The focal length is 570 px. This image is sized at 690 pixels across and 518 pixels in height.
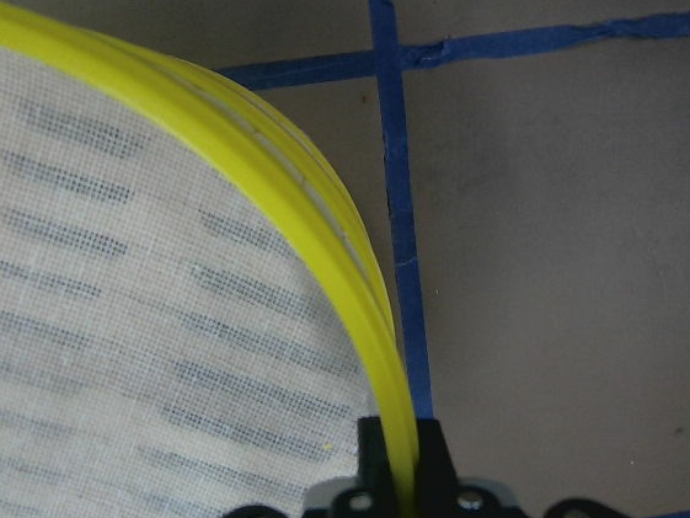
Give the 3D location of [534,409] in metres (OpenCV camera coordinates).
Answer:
(0.089, 0.070, 0.268)

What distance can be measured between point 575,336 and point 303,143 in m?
0.152

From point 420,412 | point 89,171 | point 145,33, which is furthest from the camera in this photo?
point 420,412

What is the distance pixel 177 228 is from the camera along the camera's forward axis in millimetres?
144

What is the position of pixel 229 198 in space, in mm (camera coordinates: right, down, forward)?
(-28, -15, 140)

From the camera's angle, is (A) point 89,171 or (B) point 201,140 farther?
(A) point 89,171

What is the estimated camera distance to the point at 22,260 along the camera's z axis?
14.7cm

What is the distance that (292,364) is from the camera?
0.155 meters

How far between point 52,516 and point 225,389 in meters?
0.068

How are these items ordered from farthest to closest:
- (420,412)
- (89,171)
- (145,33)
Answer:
(420,412) → (145,33) → (89,171)

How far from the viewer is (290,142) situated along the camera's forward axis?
0.161m

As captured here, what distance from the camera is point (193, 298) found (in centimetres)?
15.1

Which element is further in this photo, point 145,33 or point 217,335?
point 145,33

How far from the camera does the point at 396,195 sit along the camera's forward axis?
239 millimetres

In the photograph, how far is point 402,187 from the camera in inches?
9.37

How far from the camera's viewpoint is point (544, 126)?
23.4 cm

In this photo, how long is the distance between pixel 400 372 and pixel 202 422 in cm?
6.4

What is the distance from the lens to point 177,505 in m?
0.169

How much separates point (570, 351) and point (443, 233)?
0.083m

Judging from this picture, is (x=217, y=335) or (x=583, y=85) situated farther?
(x=583, y=85)

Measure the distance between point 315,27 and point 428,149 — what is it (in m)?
0.065

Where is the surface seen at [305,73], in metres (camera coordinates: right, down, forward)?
(-0.015, -0.073, 0.224)

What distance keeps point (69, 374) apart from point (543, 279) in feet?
0.620
